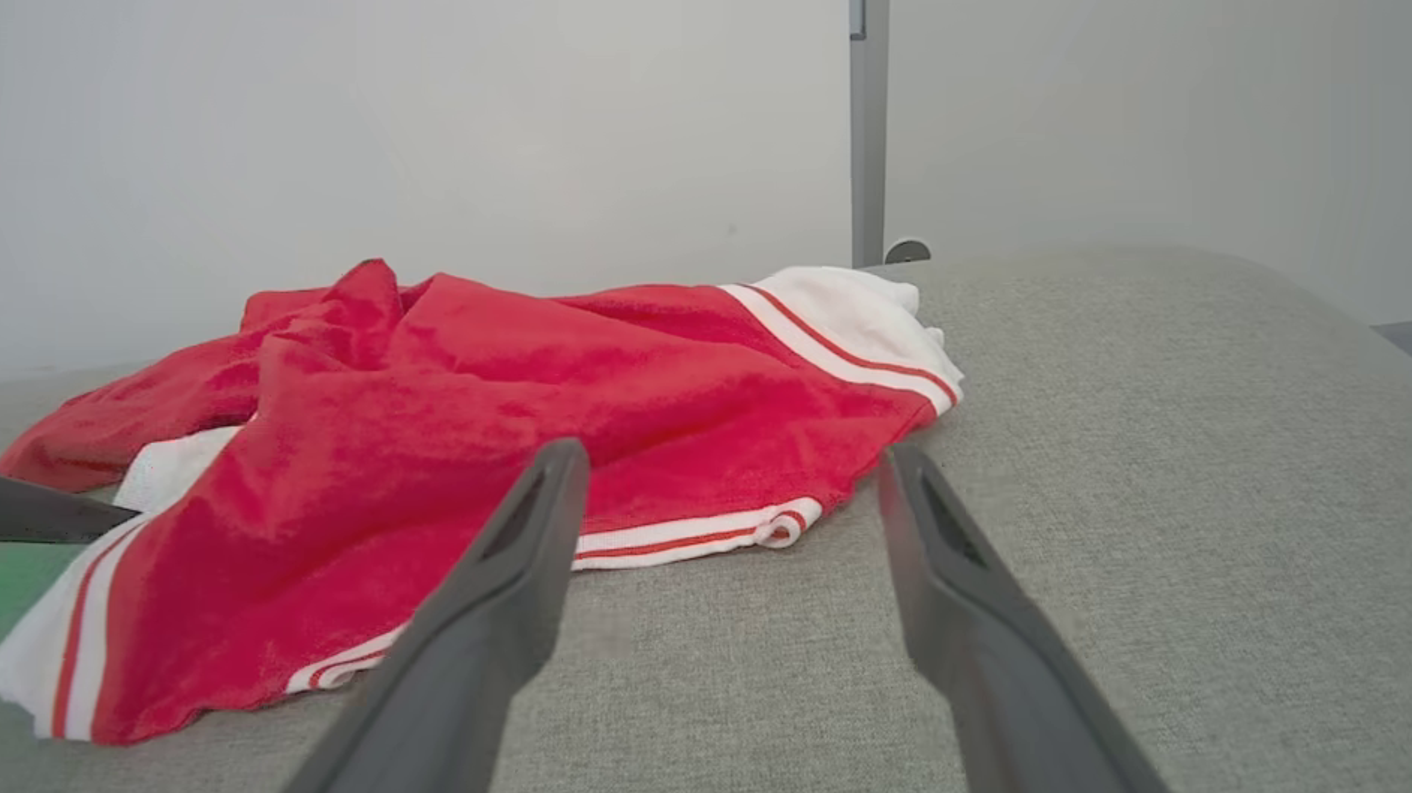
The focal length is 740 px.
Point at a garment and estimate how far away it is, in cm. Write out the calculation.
Position in the image: (330, 437)
Edges: (77, 558), (917, 298)
Span in the image = √((917 - 77)² + (558 - 298)²) = 879 px
True span ≈ 33.9 cm
Depth = focal length · true span / span in the image = 740 · 33.9 / 879 = 28.5 cm
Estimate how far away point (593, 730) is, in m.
0.21
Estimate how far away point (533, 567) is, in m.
0.09
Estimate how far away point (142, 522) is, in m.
0.25
